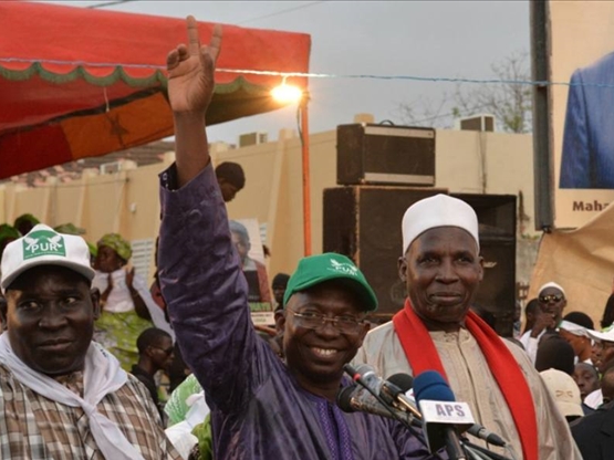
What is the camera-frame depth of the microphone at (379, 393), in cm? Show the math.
Opposite edges: (338, 399), (420, 414)
Actual size parallel to the image plane ≈ 19.1 cm
Size in the image = √((420 - 338)² + (414 - 399)²) = 83 px
Focal length ≈ 1410 px
Distance = focal length × actual size / size in the image = 1410 × 19.1 / 83 = 324.5 cm
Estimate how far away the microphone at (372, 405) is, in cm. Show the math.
Opposite edges: (339, 393), (420, 427)
Actual size parallel to the image plane ≈ 20.6 cm
Size in the image = √((420 - 339)² + (427 - 393)²) = 88 px
Distance = focal length × actual size / size in the image = 1410 × 20.6 / 88 = 330.1 cm
